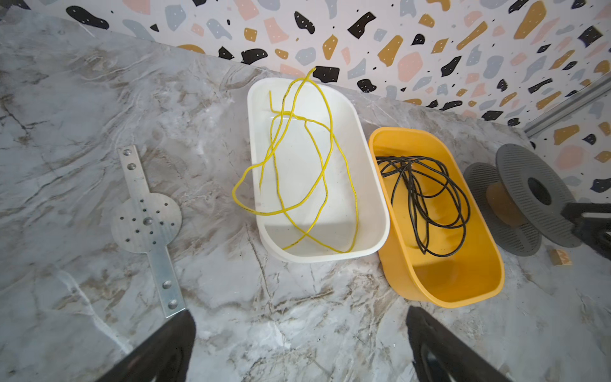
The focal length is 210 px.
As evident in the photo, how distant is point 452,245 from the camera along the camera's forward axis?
35.0 centimetres

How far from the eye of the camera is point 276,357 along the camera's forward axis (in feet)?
0.755

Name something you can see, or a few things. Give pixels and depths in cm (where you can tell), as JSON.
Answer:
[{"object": "black cord", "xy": [410, 178]}, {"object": "grey spool", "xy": [535, 195]}, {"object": "thin yellow cord", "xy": [330, 148]}, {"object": "white bin", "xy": [330, 256], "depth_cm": 22.2}, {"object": "metal plate", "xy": [147, 221], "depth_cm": 24.3}, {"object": "yellow bin", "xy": [446, 290], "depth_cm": 30.9}]

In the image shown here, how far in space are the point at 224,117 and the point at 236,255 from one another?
19.9 cm

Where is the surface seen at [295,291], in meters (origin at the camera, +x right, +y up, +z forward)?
(-0.008, -0.103, 0.262)

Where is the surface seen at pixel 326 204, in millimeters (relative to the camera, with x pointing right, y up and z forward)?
(37, -5, 319)

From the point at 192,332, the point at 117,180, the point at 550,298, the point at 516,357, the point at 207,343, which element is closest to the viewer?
the point at 192,332

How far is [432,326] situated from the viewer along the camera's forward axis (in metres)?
0.078

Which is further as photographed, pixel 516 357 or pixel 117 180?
pixel 516 357

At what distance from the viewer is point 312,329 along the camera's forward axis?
0.251 metres

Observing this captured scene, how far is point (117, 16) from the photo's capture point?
0.330 m

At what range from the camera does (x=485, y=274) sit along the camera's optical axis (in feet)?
0.982

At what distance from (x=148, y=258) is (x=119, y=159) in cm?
12.5

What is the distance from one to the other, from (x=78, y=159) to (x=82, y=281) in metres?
0.133

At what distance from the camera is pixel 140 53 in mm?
331

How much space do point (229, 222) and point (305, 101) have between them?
8.13 inches

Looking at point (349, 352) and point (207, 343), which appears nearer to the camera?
point (207, 343)

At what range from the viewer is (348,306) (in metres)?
0.274
